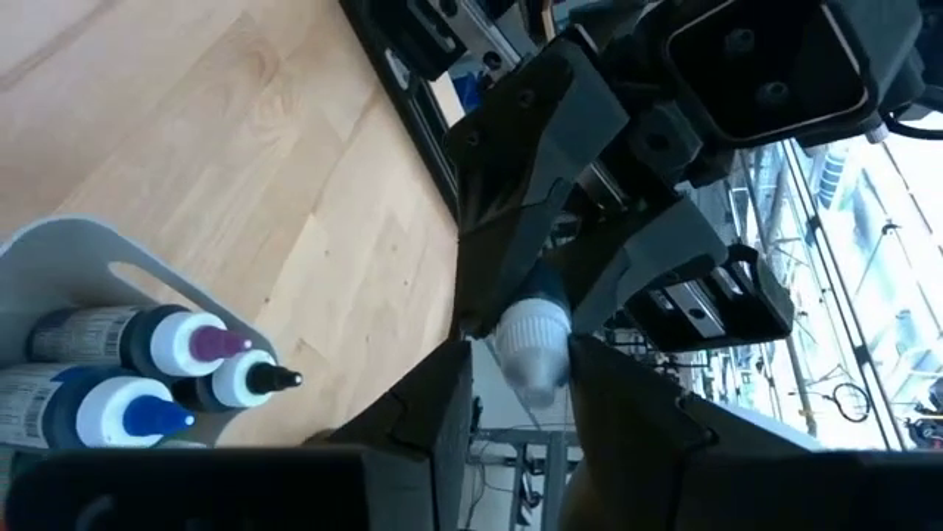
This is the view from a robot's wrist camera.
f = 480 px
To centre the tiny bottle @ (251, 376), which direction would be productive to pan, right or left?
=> left
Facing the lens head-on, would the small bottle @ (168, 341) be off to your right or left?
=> right
